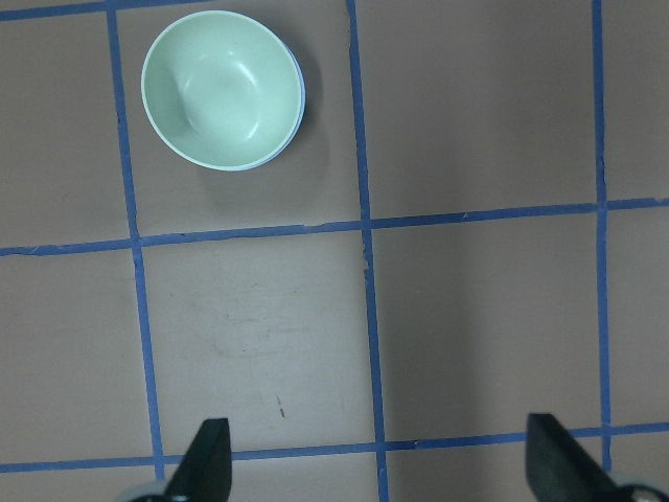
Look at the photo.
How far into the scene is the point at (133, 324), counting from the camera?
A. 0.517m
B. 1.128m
A. 0.517m

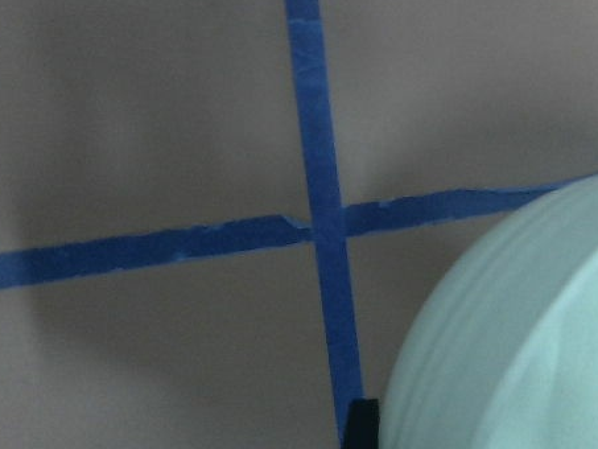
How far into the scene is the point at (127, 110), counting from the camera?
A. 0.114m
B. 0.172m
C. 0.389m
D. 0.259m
B. 0.172m

